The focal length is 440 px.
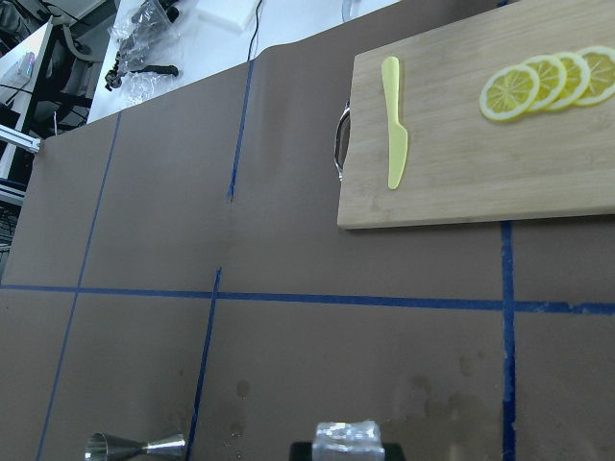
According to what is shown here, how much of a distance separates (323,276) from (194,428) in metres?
0.28

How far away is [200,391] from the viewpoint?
2.017 ft

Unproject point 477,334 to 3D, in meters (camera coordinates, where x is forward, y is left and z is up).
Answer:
(0.423, -0.160, -0.101)

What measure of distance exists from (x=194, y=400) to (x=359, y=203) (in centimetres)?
35.9

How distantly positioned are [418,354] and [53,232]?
2.988ft

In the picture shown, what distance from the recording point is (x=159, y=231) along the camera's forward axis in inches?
30.45

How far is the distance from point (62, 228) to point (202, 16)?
1.978 ft

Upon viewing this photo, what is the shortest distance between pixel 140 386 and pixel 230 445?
0.696 ft

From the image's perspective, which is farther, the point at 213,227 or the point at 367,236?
the point at 213,227

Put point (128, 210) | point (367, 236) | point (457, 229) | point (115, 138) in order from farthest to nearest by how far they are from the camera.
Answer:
point (115, 138) → point (128, 210) → point (367, 236) → point (457, 229)

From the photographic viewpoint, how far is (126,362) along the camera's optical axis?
0.73 m

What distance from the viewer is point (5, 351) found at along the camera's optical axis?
100.3 centimetres

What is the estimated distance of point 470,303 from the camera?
43.4cm

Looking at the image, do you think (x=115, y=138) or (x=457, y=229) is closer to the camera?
(x=457, y=229)

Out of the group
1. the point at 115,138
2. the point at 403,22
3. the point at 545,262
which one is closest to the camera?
the point at 545,262

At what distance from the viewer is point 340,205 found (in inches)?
21.21

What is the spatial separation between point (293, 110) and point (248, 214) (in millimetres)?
167

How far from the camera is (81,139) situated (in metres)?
1.07

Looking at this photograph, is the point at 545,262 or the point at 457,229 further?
the point at 457,229

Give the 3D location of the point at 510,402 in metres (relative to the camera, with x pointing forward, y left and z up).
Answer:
(0.391, -0.178, -0.153)

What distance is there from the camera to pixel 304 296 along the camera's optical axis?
0.56 m

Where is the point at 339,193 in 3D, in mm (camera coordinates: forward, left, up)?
(564, -39, 45)

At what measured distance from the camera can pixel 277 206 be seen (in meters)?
0.62
